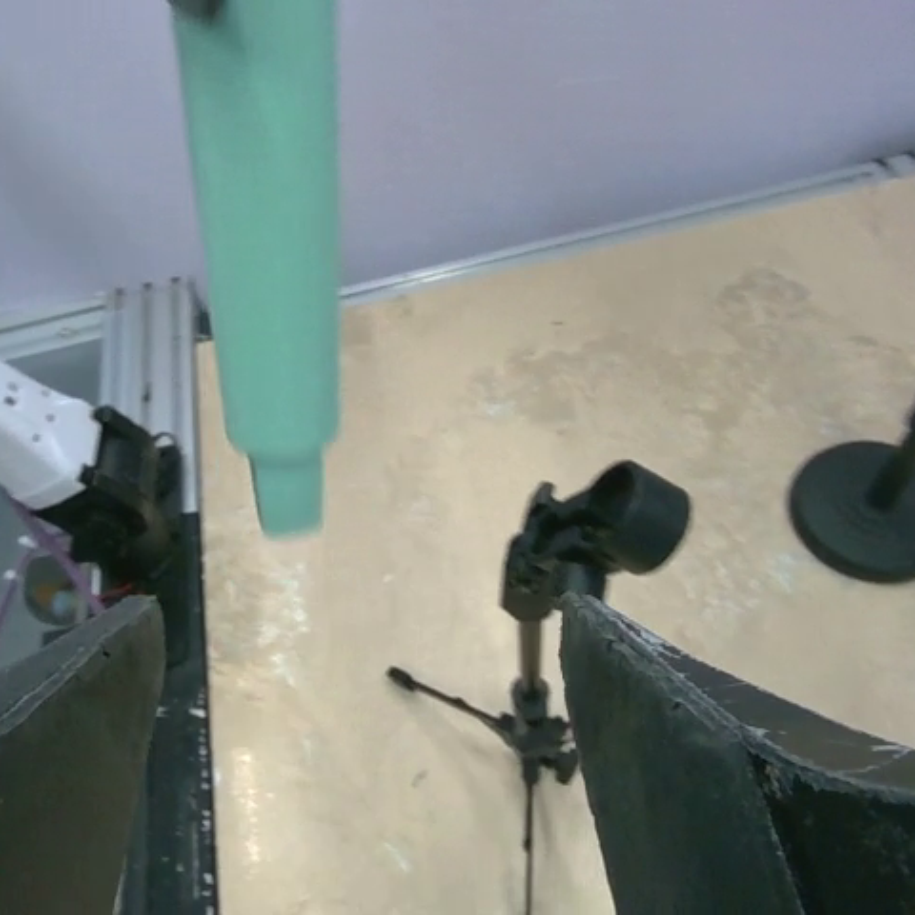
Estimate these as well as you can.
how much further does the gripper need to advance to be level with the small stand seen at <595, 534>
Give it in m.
0.070 metres

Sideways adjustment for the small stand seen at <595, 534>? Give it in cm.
Right 6.8 centimetres

